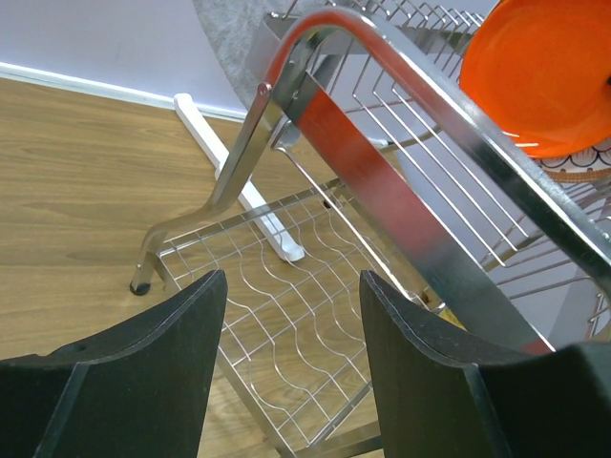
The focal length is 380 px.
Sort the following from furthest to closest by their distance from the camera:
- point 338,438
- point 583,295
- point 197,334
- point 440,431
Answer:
point 338,438 → point 583,295 → point 197,334 → point 440,431

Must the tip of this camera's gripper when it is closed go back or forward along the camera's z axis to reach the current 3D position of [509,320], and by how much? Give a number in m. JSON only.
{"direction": "forward", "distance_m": 0.023}

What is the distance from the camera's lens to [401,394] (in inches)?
3.41

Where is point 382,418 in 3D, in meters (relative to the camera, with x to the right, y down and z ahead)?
(0.022, 0.054, 0.108)

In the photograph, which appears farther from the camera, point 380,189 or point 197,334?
point 380,189

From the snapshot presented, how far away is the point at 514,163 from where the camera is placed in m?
0.134

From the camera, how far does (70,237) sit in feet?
1.518

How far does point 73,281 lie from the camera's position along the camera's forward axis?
436 millimetres

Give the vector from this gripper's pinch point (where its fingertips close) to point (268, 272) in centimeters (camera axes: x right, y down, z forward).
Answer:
(-5.3, 4.0, 41.9)

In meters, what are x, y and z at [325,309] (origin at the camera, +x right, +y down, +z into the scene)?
(0.026, 0.117, 0.576)

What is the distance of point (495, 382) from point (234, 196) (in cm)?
24.8

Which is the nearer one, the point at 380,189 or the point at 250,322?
the point at 380,189

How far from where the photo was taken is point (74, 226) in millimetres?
474

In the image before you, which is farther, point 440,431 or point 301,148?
point 301,148

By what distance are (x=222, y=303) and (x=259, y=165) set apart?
576 mm

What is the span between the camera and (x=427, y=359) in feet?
0.223

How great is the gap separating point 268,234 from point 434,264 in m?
0.430

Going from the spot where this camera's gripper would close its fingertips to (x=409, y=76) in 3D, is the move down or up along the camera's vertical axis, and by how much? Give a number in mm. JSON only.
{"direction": "up", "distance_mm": 80}

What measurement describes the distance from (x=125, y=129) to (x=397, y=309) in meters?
0.623

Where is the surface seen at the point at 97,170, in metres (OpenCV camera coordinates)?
(-0.303, -0.091, 0.535)

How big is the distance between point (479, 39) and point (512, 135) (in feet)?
0.317

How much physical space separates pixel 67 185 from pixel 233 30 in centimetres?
30.4

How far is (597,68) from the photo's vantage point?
0.315m

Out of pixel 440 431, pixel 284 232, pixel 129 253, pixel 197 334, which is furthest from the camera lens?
pixel 284 232

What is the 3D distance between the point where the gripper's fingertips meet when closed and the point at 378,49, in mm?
100

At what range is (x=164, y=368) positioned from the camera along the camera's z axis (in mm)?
86

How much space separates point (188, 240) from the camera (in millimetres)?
514
